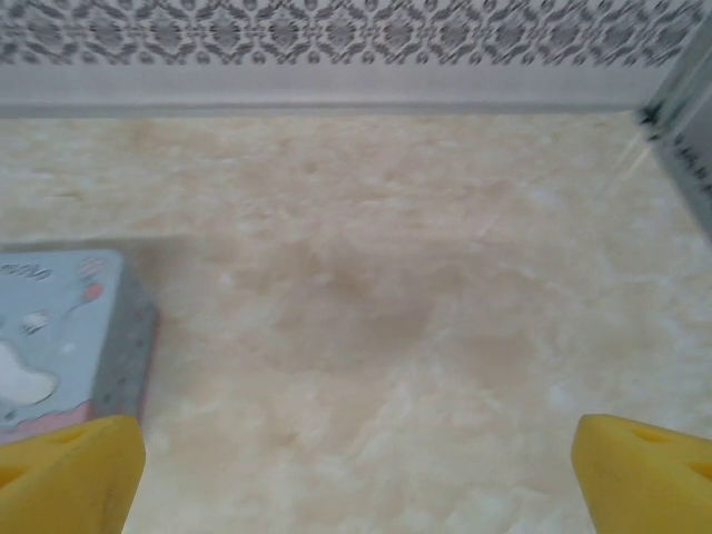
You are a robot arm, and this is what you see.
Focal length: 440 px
- How far is the surface at x=411, y=394 from me, looking through this camera in millimetres? Return JSON.
- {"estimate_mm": 315}
- is the surface at x=505, y=366 more distant from the lens than the surface at x=277, y=22
Return JSON.
- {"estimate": false}
- Estimate depth: the surface at x=58, y=514. Measure in millimetres. Return JSON.
- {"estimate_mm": 70}
- I'd like the distance from the camera to the surface at x=658, y=504. Measure in millimetres. Return JSON.
- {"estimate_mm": 69}
- How far away does the surface at x=5, y=277 sit from the point where this was shot in millimetres? Return JSON.
- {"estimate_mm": 271}
- How far would I have to move to get from the surface at x=411, y=394 to the surface at x=505, y=366 in a straight line in millimetres? Return JSON.
- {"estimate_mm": 76}
